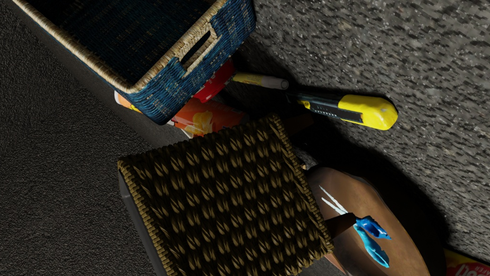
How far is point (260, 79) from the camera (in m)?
0.53
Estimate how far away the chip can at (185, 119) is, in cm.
70.8
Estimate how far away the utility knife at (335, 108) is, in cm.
44.0
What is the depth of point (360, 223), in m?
0.49
